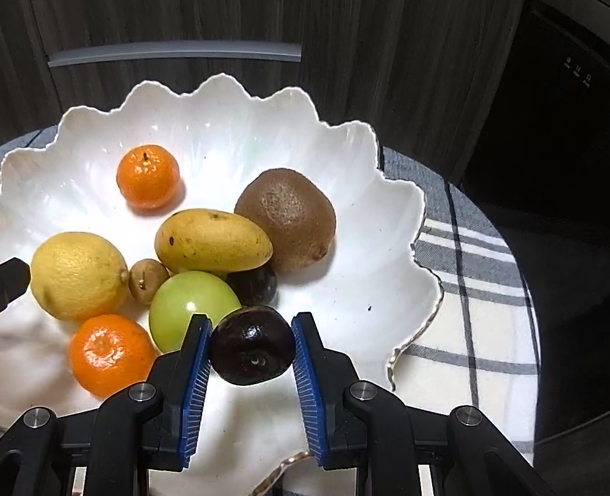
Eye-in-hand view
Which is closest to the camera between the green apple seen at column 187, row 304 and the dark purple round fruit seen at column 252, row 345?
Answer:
dark purple round fruit
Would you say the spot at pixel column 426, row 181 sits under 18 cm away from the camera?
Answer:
No.
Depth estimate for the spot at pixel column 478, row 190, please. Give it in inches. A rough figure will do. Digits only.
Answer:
27
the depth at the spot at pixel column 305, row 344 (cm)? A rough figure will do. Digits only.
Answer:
10
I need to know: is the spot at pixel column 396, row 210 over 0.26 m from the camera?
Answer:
No.
